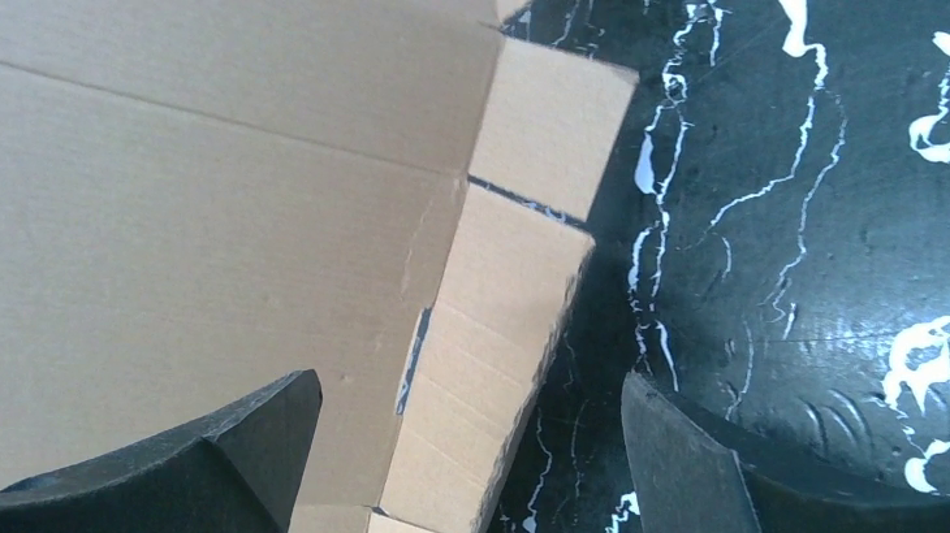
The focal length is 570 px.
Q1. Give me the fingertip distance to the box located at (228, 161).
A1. 13.3 cm

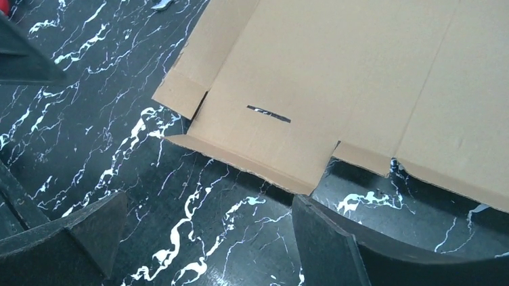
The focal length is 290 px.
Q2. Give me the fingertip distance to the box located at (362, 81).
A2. 29.4 cm

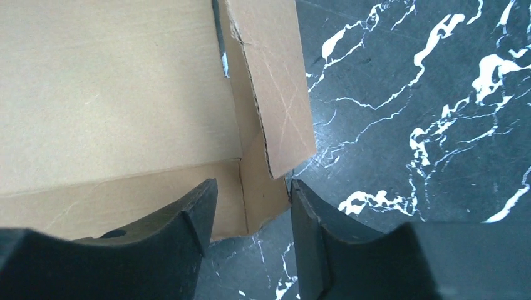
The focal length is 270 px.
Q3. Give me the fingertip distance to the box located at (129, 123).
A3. 11.5 cm

